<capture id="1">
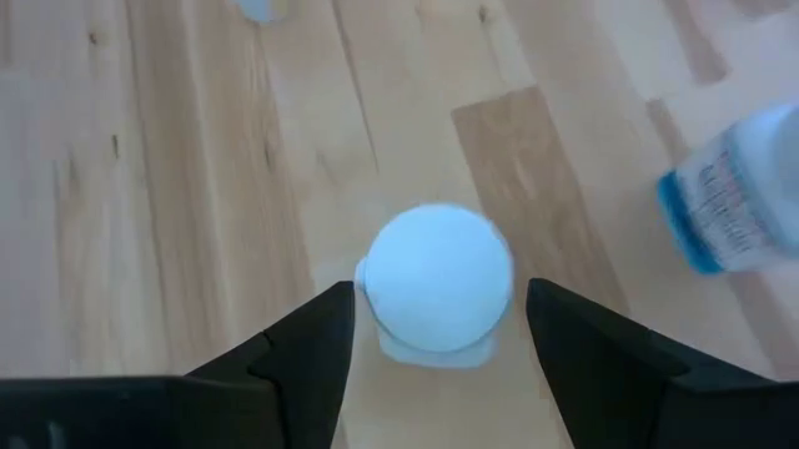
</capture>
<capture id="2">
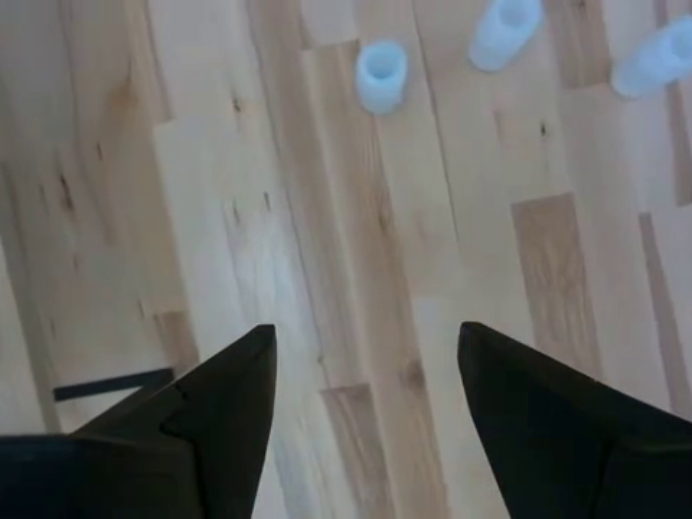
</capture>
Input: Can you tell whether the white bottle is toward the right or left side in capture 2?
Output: right
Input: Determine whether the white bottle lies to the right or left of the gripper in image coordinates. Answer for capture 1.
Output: right
